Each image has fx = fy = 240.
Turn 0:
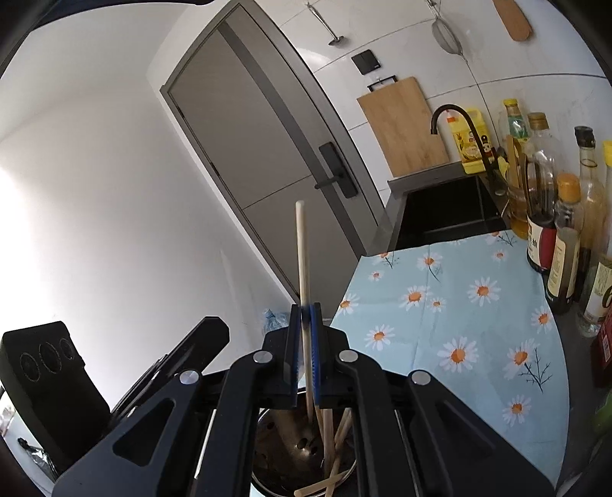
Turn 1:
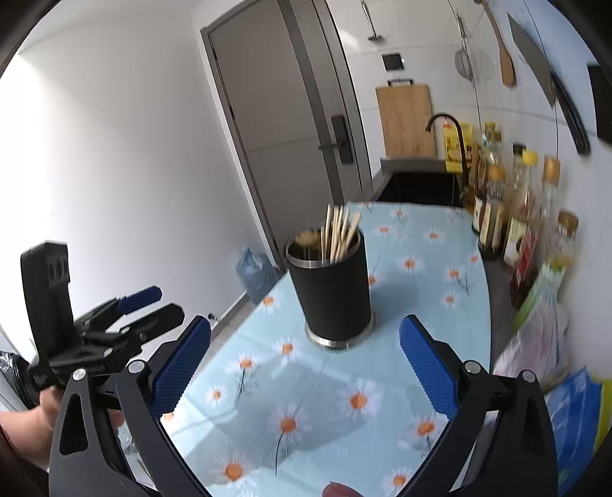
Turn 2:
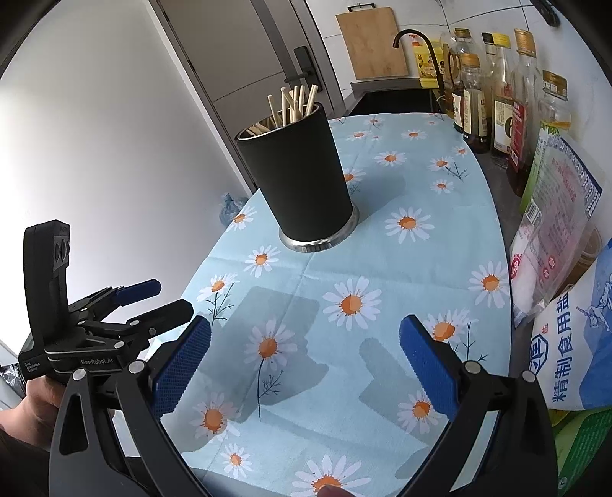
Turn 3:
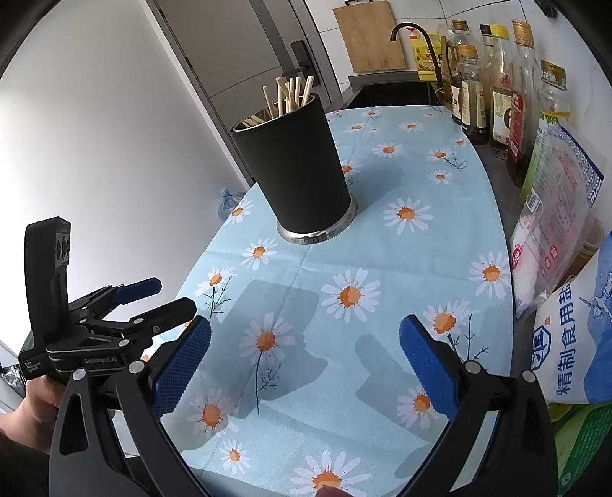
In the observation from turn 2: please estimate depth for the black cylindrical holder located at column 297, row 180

Roughly 24.2 centimetres from the viewpoint.

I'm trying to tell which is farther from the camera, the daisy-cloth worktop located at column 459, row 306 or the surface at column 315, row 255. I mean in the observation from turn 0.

The farther one is the surface at column 315, row 255.

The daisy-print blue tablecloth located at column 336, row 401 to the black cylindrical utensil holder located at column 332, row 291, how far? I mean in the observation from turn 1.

About 15.5 centimetres.

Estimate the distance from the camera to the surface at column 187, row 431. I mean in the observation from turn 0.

The camera is 4.7 centimetres from the surface at column 187, row 431.

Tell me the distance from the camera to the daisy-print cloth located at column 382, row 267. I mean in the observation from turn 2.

Close to 25.6 centimetres.

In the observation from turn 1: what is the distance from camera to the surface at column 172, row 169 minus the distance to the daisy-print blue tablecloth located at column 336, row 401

I'd say 94.5 centimetres.

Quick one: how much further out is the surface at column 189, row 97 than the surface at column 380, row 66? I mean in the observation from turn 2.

By about 45.3 centimetres.

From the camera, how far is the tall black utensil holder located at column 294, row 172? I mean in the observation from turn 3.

That's 23.8 centimetres.

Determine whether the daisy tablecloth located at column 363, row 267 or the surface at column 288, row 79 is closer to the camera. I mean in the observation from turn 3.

It looks like the daisy tablecloth located at column 363, row 267 is nearer.

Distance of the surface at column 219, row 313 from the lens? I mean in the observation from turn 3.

The depth is 28.1 centimetres.

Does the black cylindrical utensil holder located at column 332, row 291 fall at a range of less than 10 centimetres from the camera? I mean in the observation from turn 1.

No

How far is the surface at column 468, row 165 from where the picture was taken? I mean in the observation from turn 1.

78.1 centimetres or so.

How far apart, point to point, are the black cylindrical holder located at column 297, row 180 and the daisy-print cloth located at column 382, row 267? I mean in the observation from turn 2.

13.4 centimetres

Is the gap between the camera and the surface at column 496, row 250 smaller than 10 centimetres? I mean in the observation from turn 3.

No

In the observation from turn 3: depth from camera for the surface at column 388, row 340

19.3 centimetres.

